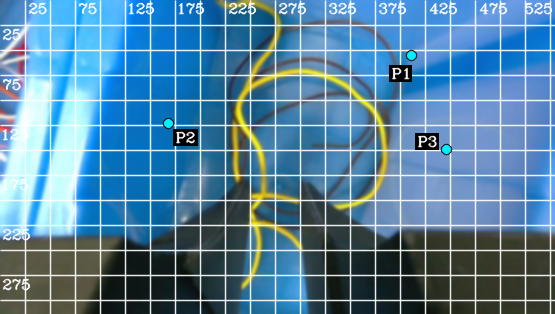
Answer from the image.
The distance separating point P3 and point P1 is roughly eight centimetres.
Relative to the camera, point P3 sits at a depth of thirteen centimetres.
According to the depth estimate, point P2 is thirteen centimetres from the camera.
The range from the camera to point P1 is eighteen centimetres.
